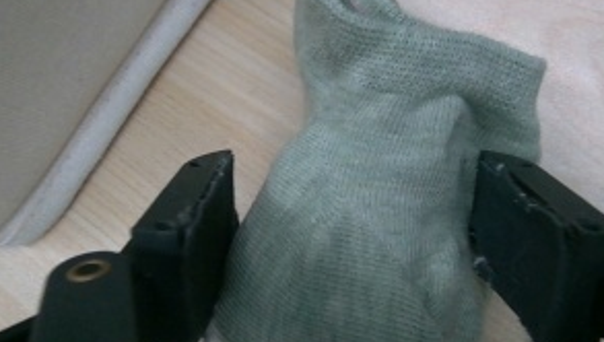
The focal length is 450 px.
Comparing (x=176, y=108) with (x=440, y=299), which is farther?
(x=176, y=108)

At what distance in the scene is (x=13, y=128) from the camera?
0.358 ft

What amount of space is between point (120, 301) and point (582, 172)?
0.11 m

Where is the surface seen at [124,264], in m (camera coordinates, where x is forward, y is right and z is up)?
(0.066, -0.026, -0.014)

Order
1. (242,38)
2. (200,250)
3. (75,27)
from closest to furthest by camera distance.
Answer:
(200,250) → (75,27) → (242,38)

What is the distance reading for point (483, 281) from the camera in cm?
9.2

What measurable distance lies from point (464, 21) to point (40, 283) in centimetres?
14.6

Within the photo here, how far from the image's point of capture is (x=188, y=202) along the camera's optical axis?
0.248 feet

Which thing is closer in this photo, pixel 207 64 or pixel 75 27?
pixel 75 27

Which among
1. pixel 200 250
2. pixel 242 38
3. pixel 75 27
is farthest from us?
pixel 242 38

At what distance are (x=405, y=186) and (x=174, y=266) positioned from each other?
4.2 cm

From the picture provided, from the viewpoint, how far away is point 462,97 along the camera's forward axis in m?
0.09

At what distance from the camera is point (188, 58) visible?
0.14 m

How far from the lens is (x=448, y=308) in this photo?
8.1 centimetres

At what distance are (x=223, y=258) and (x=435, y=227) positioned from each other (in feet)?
0.14

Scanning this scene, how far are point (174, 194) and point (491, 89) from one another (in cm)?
6.2

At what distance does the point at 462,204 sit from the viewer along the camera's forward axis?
0.09 meters

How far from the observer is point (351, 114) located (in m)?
0.09

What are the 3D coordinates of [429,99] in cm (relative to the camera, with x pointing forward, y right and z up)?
(8.5, 2.5, 1.4)

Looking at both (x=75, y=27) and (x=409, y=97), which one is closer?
(x=409, y=97)

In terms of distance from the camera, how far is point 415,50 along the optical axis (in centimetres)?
8.3

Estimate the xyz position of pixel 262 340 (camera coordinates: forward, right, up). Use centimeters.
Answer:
(8.2, -0.7, -3.1)
